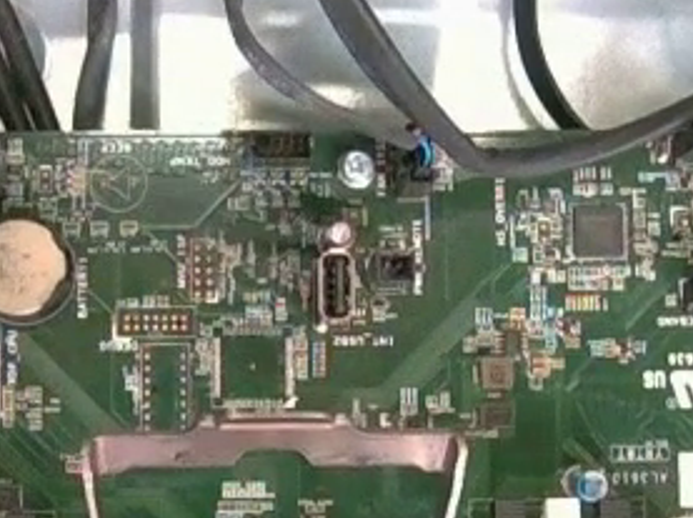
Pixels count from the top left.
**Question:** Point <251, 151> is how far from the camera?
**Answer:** Roughly 214mm

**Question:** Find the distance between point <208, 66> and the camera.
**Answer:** Roughly 232mm

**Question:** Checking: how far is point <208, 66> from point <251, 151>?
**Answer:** Roughly 30mm

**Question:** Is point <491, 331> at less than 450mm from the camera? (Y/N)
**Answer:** Y

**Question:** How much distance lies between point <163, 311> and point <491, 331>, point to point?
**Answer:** Roughly 69mm

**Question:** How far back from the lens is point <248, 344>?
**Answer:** Roughly 208mm

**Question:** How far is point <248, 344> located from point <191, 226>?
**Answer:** Roughly 28mm

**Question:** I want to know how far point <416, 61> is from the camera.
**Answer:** Roughly 237mm

